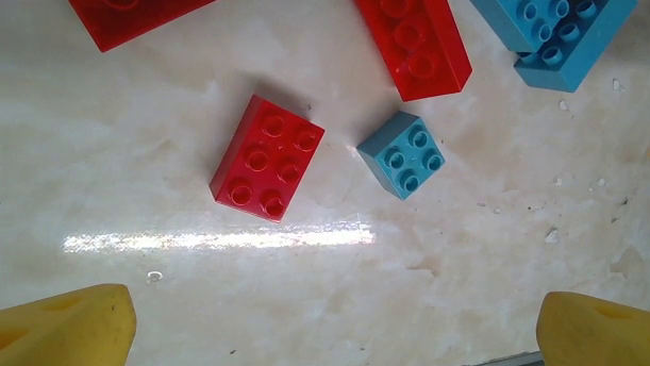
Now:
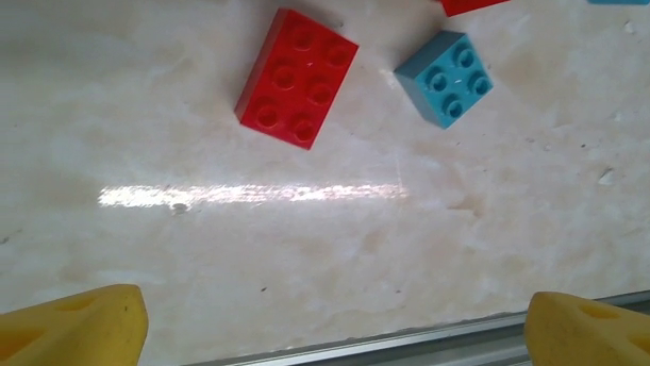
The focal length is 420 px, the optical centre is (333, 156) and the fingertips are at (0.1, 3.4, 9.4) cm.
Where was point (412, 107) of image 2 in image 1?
[373, 178]
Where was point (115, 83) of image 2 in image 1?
[99, 162]
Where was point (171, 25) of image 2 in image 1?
[155, 110]
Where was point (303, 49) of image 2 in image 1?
[275, 135]
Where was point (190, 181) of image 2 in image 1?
[165, 250]
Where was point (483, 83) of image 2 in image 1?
[436, 160]
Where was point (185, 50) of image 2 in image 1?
[166, 132]
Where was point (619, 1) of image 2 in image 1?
[551, 87]
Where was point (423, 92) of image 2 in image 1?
[383, 168]
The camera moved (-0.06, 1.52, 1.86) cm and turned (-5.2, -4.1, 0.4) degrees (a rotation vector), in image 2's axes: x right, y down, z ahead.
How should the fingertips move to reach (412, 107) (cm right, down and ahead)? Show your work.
Match in image 1: (373, 178)
Lens distortion: small
Corrected for the turn = (373, 178) rotated by (5.2, 4.1, -0.4) degrees = (404, 139)
Disparity in y = 139 − 107 = 32 px
Pixels from centre = 139 − 156 = -17 px
Depth = (focal length × move down − pixels from centre × move ahead) / disparity = (420 × 1.52 − (-17) × 1.86) / 32 = (638.4 − (-31.62)) / 32 = 670.02 / 32 = 20.9 cm
Right of the camera = (x − centre x) × depth / focal length = (412 − 333) × 20.9 / 420 = 3.9 cm
Down from the camera = (y − centre y) × depth / focal length = (107 − 156) × 20.9 / 420 = -2.4 cm
Offset = (right, down, depth) − fingertips = (3.9, -2.4, 20.9) − (0.1, 3.4, 9.4) = (3.8, -5.8, 11.5) cm
Between the fingers? no
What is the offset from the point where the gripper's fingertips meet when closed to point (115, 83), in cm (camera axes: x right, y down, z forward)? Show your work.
Match in image 1: (99, 162)
Lens distortion: small
Corrected for the turn = (99, 162) rotated by (5.2, 4.1, -0.4) degrees = (136, 126)
Disparity in y = 126 − 83 = 43 px
Pixels from centre = 126 − 156 = -30 px
Depth = (focal length × move down − pixels from centre × move ahead) / disparity = (420 × 1.52 − (-30) × 1.86) / 43 = (638.4 − (-55.8)) / 43 = 694.2 / 43 = 16.1 cm
Right of the camera = (x − centre x) × depth / focal length = (115 − 333) × 16.1 / 420 = -8.4 cm
Down from the camera = (y − centre y) × depth / focal length = (83 − 156) × 16.1 / 420 = -2.8 cm
Offset = (right, down, depth) − fingertips = (-8.4, -2.8, 16.1) − (0.1, 3.4, 9.4) = (-8.5, -6.2, 6.7) cm
Between the fingers? no
